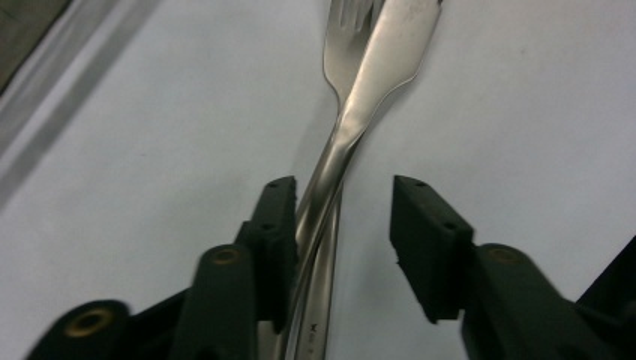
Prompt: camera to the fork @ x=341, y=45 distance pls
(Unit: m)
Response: Roughly 0.130 m from the viewpoint.

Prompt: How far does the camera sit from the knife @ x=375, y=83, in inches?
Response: Somewhere near 5.2 in.

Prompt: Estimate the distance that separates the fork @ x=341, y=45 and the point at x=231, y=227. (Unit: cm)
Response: Somewhere around 8.6 cm.

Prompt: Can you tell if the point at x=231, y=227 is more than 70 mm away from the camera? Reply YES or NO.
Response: YES

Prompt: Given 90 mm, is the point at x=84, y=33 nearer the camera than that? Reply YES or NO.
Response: NO

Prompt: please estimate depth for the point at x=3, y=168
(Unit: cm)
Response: Maybe 12.9 cm.

